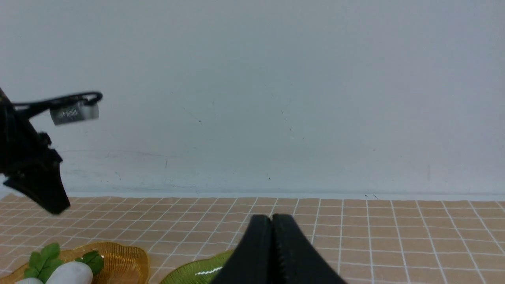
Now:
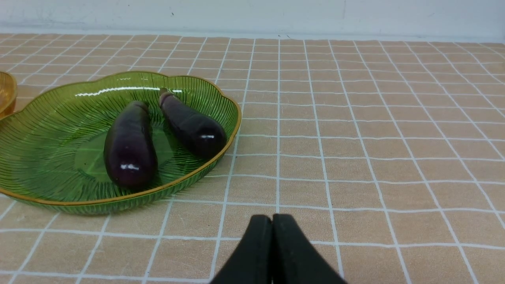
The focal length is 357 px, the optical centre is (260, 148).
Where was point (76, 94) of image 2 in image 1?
[196, 273]
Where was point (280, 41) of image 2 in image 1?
[367, 202]
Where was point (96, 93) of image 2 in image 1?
[211, 271]
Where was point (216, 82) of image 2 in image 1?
hidden
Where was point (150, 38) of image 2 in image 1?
[250, 200]
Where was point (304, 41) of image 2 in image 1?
[392, 201]
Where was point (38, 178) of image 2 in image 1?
out of view
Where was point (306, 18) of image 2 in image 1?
[391, 179]
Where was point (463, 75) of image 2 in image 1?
out of view
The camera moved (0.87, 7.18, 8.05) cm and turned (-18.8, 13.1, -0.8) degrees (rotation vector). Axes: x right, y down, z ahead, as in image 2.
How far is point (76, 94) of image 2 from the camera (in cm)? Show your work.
Match in image 1: (196, 273)
Lens distortion: small
Without the rotation = (196, 273) rotated by (18.8, -13.1, 0.8) degrees = (111, 153)
Disparity in y = 153 - 94 = 59 px
Pixels from centre = 153 - 148 = 5 px
Depth = (focal length * move down - pixels from centre * move ahead) / disparity = (357 * 7.18 - 5 * 8.05) / 59 = (2563.26 - 40.25) / 59 = 2523.01 / 59 = 42.8 cm
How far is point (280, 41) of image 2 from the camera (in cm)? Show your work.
Match in image 1: (367, 202)
Lens distortion: small
Without the rotation = (367, 202) rotated by (18.8, -13.1, 0.8) degrees = (282, 84)
Disparity in y = 84 - 41 = 43 px
Pixels from centre = 84 - 148 = -64 px
Depth = (focal length * move down - pixels from centre * move ahead) / disparity = (357 * 7.18 - (-64) * 8.05) / 43 = (2563.26 - (-515.2)) / 43 = 3078.46 / 43 = 71.6 cm
